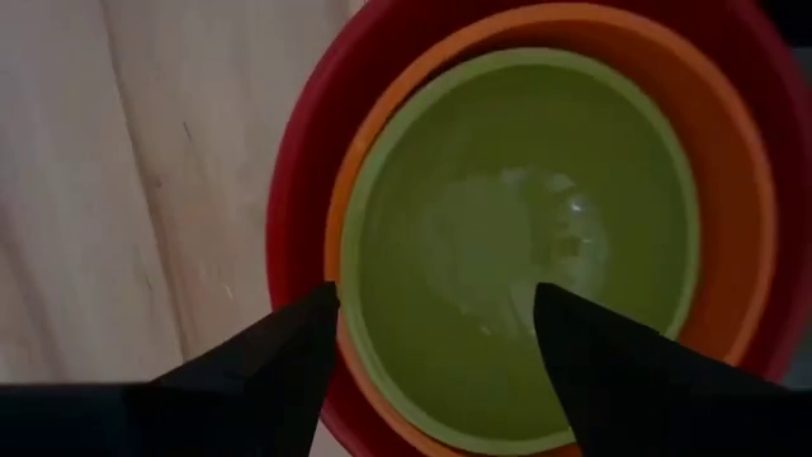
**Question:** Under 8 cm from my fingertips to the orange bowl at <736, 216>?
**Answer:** No

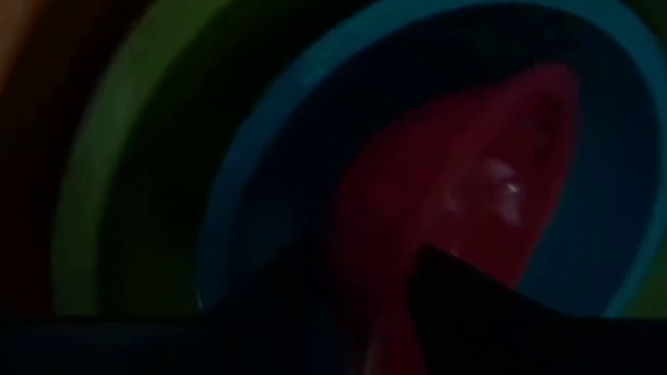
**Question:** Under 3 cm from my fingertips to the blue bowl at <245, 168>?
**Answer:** No

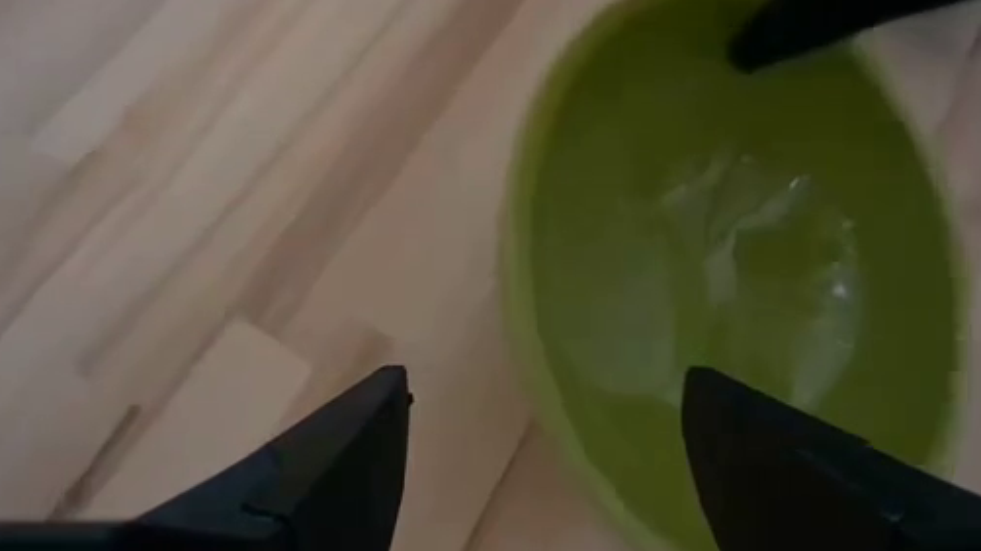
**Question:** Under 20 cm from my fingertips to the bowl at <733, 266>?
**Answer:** Yes

